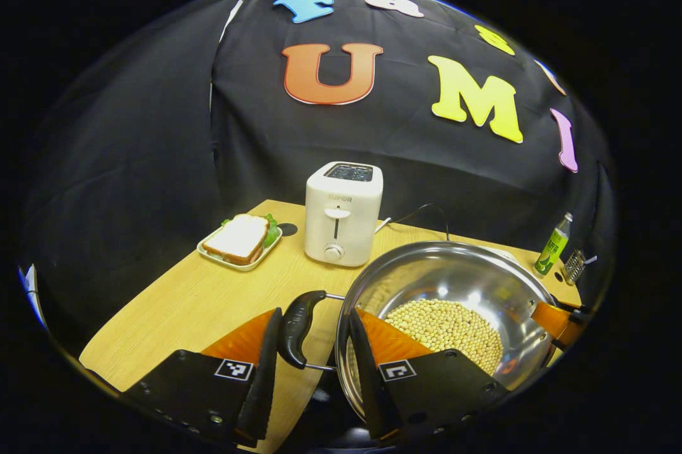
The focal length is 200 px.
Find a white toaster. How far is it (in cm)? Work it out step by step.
Position in the image: (345, 185)
Edge pixels: (306, 209), (378, 217)
Apparent span = sqrt((378 - 306)^2 + (217 - 209)^2) = 72 px
True span ≈ 11.0 cm
Distance from the camera = focal length * true span / apparent span = 200 * 11.0 / 72 = 30.6 cm
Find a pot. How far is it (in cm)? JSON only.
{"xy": [446, 270], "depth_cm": 22.7}
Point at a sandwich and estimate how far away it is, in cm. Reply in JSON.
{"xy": [235, 243], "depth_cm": 31.5}
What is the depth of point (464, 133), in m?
0.430
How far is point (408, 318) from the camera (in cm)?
19.7
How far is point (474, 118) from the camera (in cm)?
38.8
